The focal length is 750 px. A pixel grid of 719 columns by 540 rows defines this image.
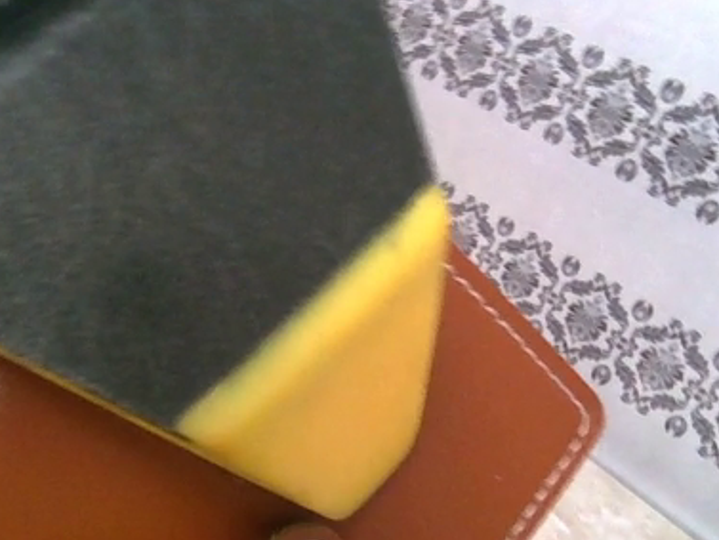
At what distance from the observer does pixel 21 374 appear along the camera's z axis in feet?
0.247

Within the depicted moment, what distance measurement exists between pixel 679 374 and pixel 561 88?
215 mm

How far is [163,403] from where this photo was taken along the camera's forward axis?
6.0 cm

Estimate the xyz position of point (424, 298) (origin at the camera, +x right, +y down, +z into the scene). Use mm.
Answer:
(6, 3, 78)

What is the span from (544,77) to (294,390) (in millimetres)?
539

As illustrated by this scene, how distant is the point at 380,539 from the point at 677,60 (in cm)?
49.1

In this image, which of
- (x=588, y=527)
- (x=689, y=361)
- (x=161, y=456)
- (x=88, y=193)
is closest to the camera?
(x=88, y=193)

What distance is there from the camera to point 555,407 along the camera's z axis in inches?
4.34

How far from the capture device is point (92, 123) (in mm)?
58

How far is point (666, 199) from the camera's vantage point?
1.716 feet

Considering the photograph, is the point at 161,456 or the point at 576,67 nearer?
the point at 161,456

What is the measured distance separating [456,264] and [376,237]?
0.035 m

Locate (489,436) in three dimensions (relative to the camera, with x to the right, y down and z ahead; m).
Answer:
(0.018, 0.023, 0.104)

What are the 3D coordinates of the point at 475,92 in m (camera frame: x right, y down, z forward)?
(0.088, -0.135, 0.603)

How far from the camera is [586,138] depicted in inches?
21.76

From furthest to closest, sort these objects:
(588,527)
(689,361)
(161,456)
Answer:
(689,361) > (588,527) > (161,456)

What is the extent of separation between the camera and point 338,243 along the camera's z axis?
69mm

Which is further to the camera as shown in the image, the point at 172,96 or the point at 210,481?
the point at 210,481

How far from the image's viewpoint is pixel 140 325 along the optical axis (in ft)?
0.192

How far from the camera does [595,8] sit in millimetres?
540

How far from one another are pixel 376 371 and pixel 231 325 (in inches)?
0.79

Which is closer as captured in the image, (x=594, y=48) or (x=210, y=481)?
(x=210, y=481)
